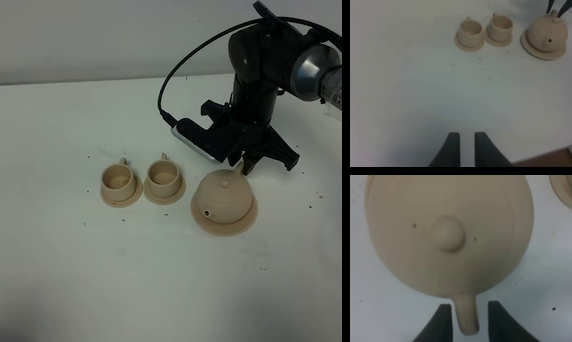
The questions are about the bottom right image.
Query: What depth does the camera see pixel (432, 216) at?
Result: 9.2 centimetres
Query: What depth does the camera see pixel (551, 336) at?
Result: 20.5 centimetres
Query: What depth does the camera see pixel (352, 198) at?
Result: 14.1 centimetres
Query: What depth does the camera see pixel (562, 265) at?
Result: 17.5 centimetres
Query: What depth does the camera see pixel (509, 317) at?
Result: 9.1 centimetres
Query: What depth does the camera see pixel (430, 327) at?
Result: 8.4 centimetres
